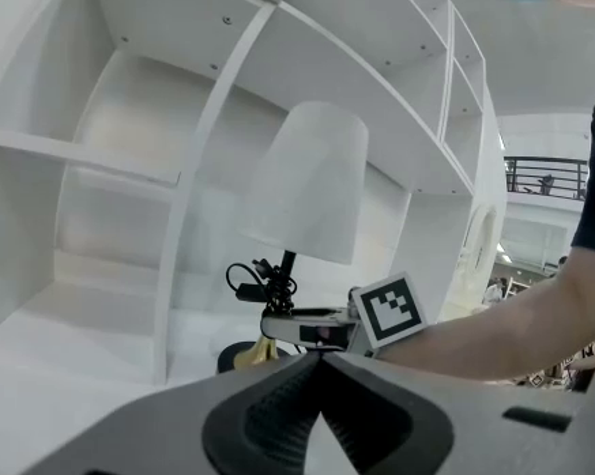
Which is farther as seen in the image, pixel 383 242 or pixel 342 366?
pixel 383 242

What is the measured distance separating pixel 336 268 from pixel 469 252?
1.02 m

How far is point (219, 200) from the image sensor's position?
441mm

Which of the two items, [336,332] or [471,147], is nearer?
[336,332]

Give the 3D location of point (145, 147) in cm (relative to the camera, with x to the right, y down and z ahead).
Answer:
(-29.6, -17.7, 34.5)

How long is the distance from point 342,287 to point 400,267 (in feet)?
0.81

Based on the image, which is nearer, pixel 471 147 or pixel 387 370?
pixel 387 370

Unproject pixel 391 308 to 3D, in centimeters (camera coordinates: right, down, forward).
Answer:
(9.7, 7.3, 19.0)

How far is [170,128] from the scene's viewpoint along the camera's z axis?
0.36 m

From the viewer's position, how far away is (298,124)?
21.2cm

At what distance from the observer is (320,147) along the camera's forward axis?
0.663ft

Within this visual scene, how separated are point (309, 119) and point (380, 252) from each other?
1.918 feet

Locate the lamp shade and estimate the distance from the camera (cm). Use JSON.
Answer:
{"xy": [311, 183], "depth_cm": 19.8}

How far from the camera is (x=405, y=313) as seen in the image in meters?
0.18

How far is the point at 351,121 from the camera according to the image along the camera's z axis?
8.39 inches

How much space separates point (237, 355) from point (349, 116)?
0.34 metres

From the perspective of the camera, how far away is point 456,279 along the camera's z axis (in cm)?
103.0

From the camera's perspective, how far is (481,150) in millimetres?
505
